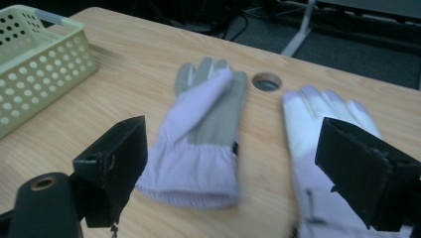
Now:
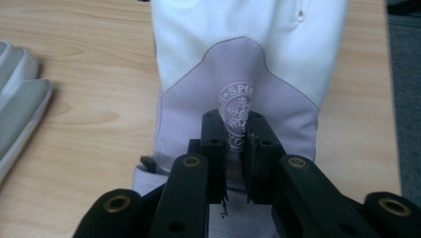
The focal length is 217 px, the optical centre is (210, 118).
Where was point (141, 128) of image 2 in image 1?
[254, 180]
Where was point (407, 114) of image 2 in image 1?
out of view
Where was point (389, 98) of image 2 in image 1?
out of view
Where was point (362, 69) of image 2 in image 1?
out of view
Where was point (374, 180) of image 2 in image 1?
out of view
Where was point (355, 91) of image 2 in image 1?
out of view
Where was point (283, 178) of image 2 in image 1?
on the gripper
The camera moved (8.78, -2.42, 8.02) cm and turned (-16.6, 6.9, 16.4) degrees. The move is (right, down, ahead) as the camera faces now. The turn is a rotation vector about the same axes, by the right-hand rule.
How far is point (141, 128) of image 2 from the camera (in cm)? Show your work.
In image 1: (254, 180)
Lens distortion: small
With the camera's turn undone = (254, 180) rotated by (16.6, -6.9, -16.4) degrees = (233, 105)
Parallax in x = 233 - 141 = 92 px
Pixels from centre = 233 - 210 = 23 px
Depth = (focal length * move right - pixels from centre * move ahead) / parallax = (217 * 8.78 - 23 * 8.02) / 92 = (1905.26 - 184.46) / 92 = 1720.8 / 92 = 18.7 cm
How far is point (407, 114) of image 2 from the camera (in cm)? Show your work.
In image 1: out of view, so can't triangulate
Estimated depth ~ 78.8 cm
